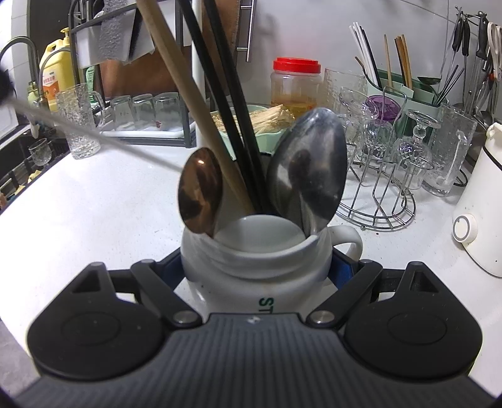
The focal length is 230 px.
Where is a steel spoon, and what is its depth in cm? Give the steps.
Location: (311, 169)
Endpoints: (288, 219), (334, 112)
Size in the image = √((334 - 288)² + (219 - 112)²) = 116 px
Actual size ≈ 4.3 cm
Depth = focal length · actual size / size in the image = 230 · 4.3 / 116 = 8.5 cm
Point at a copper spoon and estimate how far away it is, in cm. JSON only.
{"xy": [199, 191], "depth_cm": 7.8}
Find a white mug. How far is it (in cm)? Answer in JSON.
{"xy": [226, 282], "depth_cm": 8.3}
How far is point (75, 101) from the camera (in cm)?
34.7
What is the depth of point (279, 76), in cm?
38.7
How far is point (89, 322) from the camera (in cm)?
4.3
